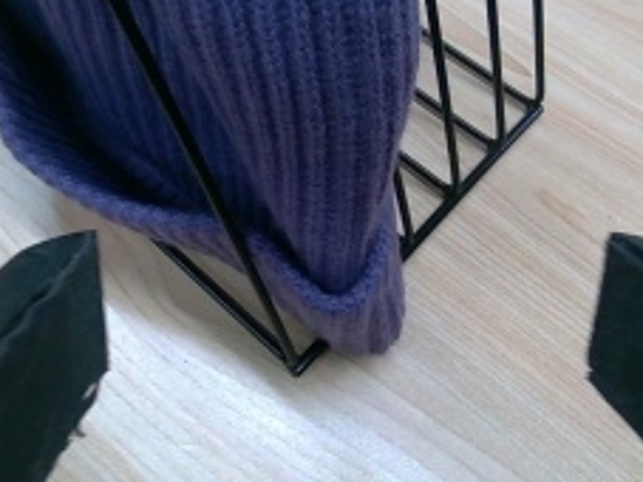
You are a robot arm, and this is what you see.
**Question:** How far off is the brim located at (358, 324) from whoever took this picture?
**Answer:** The brim located at (358, 324) is at a depth of 16.9 centimeters.

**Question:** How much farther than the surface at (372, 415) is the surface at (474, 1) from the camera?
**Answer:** Subtracting the depth of the surface at (372, 415) from that of the surface at (474, 1) gives 9.5 centimeters.

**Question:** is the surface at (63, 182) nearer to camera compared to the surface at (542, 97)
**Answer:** Yes

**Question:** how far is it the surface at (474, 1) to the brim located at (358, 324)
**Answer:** The estimated distance from the brim located at (358, 324) to the surface at (474, 1) is 20.3 centimeters.

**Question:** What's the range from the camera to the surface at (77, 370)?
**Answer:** Seen from the camera, the surface at (77, 370) lies at a depth of 8.5 centimeters.

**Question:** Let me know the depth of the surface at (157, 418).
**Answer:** The depth of the surface at (157, 418) is 19.9 centimeters.

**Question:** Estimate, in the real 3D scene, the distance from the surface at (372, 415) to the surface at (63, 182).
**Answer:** Measured point to point, the surface at (372, 415) and the surface at (63, 182) are 12.3 centimeters apart.

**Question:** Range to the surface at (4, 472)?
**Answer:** The distance between the lens and the surface at (4, 472) is 6.7 centimeters.

